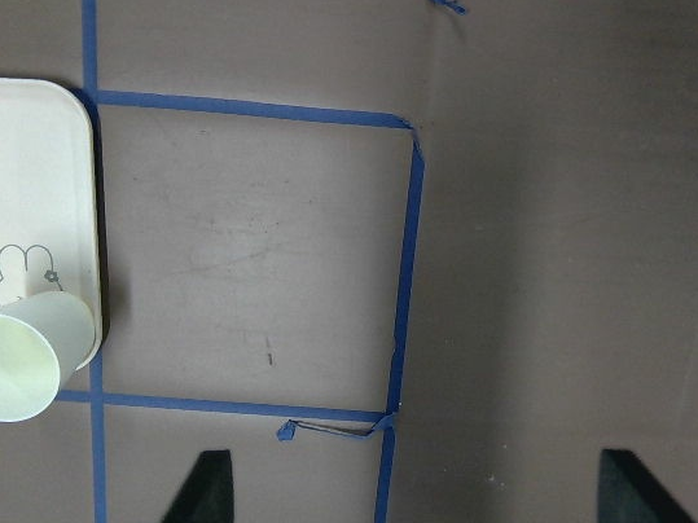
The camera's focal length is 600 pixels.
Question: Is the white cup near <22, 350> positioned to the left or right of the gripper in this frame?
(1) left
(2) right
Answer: 1

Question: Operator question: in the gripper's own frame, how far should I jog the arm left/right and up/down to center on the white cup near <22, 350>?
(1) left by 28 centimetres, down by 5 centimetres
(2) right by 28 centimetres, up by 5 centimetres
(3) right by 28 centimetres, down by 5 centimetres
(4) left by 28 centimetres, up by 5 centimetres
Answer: 1

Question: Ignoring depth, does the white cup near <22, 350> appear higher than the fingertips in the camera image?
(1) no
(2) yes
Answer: 2

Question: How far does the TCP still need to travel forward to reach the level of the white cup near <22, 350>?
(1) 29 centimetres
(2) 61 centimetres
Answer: 1

